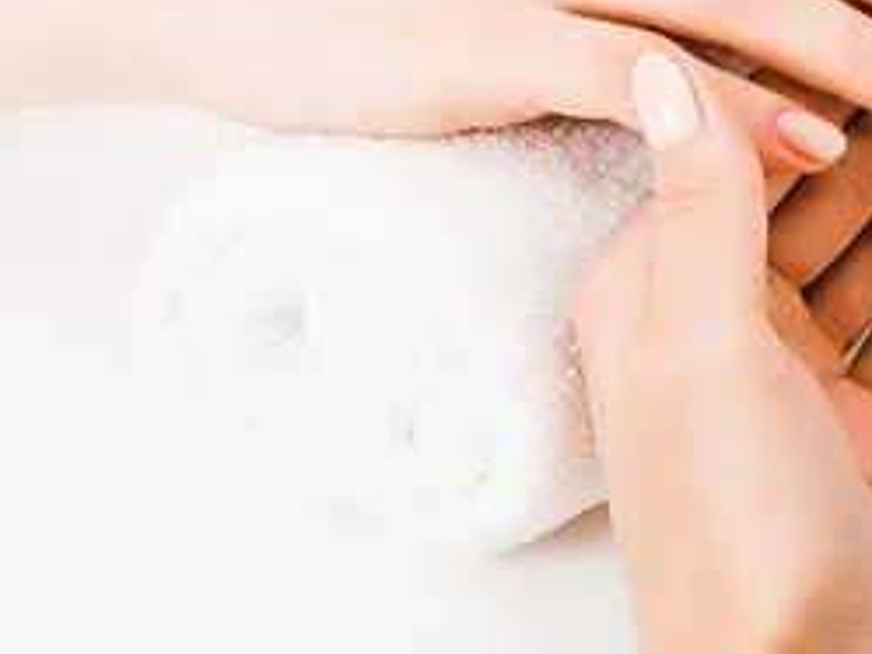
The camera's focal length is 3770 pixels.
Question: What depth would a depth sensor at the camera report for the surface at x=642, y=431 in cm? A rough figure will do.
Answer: It's 64 centimetres away.

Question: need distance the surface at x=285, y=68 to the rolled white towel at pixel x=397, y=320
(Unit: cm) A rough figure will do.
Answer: The distance is about 6 centimetres.

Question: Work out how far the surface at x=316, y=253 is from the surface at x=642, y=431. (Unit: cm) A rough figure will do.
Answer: It's about 7 centimetres.

